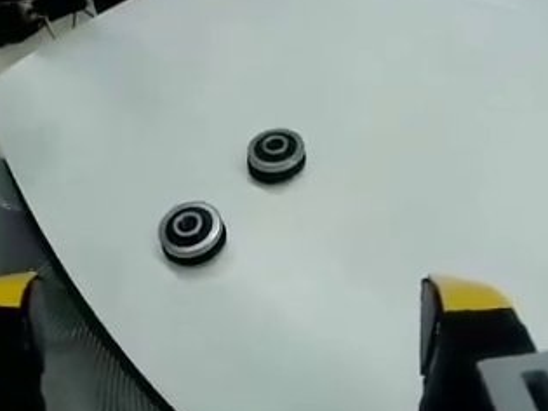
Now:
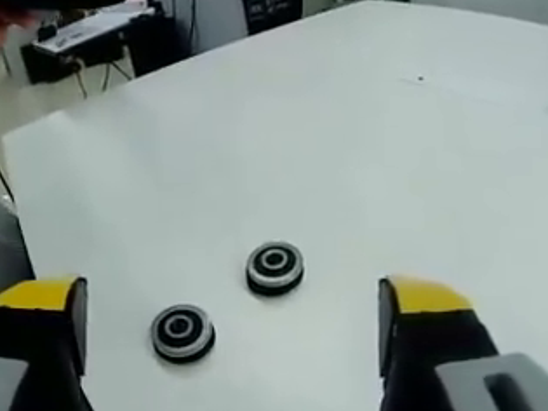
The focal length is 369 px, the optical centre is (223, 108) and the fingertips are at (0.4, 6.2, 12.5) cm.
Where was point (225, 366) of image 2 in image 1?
[237, 263]
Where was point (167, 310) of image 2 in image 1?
[174, 209]
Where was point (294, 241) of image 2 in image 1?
[292, 127]
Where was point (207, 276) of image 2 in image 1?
[208, 169]
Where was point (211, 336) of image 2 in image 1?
[222, 231]
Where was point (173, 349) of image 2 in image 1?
[183, 249]
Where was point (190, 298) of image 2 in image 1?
[196, 195]
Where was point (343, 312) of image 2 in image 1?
[348, 198]
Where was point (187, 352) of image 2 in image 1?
[198, 251]
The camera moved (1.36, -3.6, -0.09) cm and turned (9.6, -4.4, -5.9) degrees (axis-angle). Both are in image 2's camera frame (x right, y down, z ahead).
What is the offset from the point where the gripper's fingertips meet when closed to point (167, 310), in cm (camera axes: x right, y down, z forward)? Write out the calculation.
In image 1: (174, 209)
Lens distortion: too large to triangulate
Depth by eye ≈ 22.5 cm
Right of the camera ≈ -3.8 cm
Down from the camera ≈ 14.0 cm
Offset = (right, down, depth) − fingertips = (-3.8, 14.0, 22.5) − (0.4, 6.2, 12.5) = (-4.2, 7.8, 10.0) cm
If I closed now, would that point be between the fingertips? no
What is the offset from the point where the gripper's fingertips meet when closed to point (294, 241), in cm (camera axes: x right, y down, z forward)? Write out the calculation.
In image 1: (292, 127)
Lens distortion: too large to triangulate
Depth by eye ≈ 29.2 cm
Right of the camera ≈ 6.0 cm
Down from the camera ≈ 11.2 cm
Offset = (right, down, depth) − fingertips = (6.0, 11.2, 29.2) − (0.4, 6.2, 12.5) = (5.6, 5.0, 16.7) cm
If I closed now, would that point be between the fingertips? no
